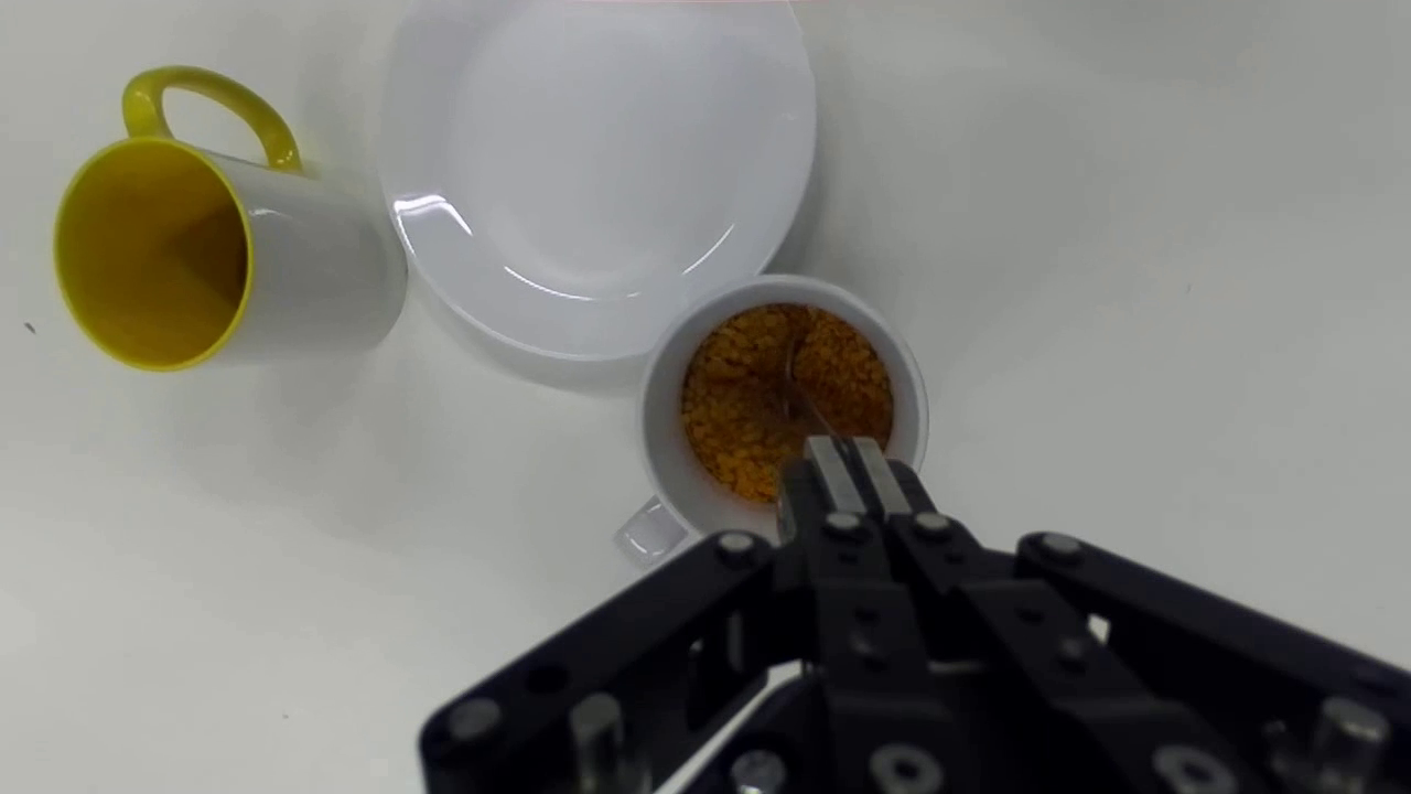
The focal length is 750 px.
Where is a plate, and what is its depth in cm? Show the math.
Position in the image: (605, 145)
Opposite edges: (387, 193), (806, 193)
Span in the image = 806 − 387 = 419 px
Actual span ≈ 18.9 cm
Depth = focal length × actual span / span in the image = 750 × 18.9 / 419 = 33.8 cm
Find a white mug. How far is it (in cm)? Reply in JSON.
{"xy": [315, 271], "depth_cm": 28.7}
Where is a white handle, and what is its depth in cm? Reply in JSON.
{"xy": [652, 535], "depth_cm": 33.8}
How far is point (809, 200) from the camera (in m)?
0.313
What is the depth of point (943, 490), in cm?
31.6
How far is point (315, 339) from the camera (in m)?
0.308
